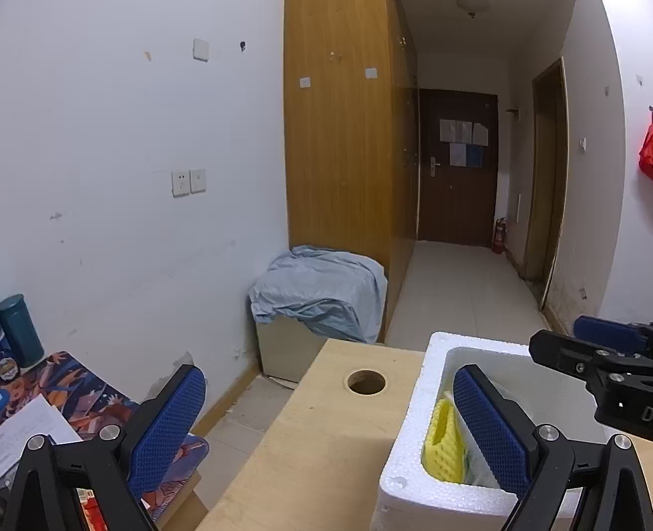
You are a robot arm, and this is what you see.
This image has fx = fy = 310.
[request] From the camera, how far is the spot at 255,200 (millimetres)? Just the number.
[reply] 1413
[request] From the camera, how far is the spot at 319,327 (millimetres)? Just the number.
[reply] 1286
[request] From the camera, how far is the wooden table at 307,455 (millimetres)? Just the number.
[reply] 315
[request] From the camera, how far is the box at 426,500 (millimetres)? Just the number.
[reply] 120
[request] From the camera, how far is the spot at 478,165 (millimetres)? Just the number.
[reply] 3430
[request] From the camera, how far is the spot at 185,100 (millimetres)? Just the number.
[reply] 884
